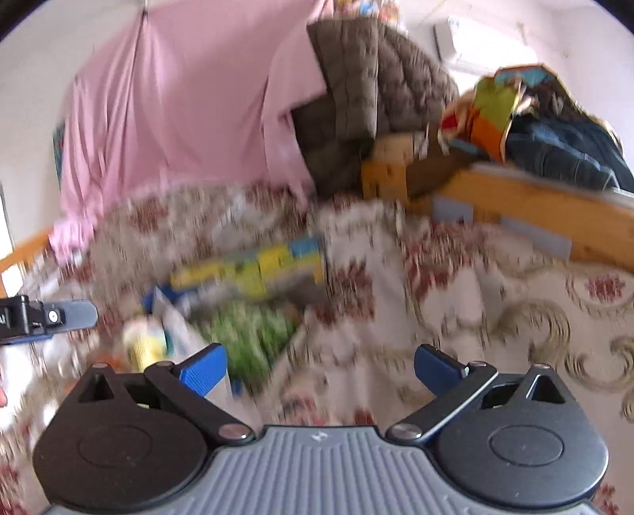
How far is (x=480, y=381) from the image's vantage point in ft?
0.242

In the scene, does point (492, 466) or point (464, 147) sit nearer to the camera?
point (492, 466)

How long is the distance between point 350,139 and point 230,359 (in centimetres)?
61.4

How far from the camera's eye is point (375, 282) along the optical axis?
42.8 cm

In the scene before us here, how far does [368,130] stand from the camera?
0.660m

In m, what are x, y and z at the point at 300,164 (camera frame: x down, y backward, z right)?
(-0.339, -0.850, -0.062)

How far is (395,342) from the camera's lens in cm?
34.1

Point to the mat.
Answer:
[262,269]

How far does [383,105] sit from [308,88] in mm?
233

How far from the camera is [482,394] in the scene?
0.069 m

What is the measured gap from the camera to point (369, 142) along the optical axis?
0.760m

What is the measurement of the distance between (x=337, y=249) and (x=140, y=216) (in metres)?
0.622

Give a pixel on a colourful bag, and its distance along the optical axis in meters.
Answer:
(495, 115), 0.339 meters

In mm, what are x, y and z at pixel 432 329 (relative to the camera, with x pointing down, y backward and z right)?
(56, -287, 116)

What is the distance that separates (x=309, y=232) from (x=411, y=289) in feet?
1.455

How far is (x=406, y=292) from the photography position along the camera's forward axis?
362mm

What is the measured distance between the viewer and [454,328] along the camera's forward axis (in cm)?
24.4

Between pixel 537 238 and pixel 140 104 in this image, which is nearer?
pixel 537 238

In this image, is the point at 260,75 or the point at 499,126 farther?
the point at 260,75

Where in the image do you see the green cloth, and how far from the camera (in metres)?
(254, 337), 0.343 metres

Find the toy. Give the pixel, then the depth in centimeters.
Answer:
[145, 343], 26.2 centimeters
